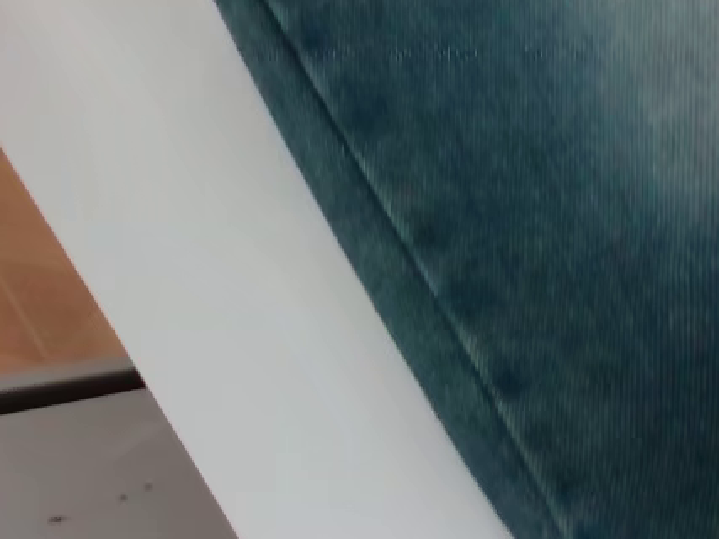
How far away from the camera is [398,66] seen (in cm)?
21.4

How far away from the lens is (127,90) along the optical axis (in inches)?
10.29

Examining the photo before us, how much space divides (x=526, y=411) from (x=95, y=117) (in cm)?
13.9

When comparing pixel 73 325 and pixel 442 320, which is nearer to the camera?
pixel 442 320

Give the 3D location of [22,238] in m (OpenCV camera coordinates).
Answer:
(-0.427, -0.039, 1.322)

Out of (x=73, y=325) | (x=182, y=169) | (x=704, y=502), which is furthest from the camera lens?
(x=73, y=325)

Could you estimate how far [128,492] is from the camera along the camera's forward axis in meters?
0.51

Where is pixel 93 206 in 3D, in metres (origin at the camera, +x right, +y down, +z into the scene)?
(-0.069, -0.016, 0.271)

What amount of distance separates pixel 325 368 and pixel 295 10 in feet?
0.26

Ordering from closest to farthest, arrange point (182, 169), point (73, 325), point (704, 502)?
point (704, 502)
point (182, 169)
point (73, 325)

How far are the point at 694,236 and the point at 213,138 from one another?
11.7cm

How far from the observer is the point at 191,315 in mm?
254

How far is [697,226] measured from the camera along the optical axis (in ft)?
0.59

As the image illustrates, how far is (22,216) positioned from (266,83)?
116.2 centimetres

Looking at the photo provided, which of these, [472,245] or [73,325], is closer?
[472,245]

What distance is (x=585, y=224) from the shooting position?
194 mm

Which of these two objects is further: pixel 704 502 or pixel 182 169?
pixel 182 169

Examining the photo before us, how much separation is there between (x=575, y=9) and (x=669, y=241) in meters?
0.05

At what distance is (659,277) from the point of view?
186mm

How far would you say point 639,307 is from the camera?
188mm

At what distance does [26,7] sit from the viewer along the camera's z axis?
281 millimetres

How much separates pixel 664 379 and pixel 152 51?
0.15 meters

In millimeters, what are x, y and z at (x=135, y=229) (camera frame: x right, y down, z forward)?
(-57, -10, 263)
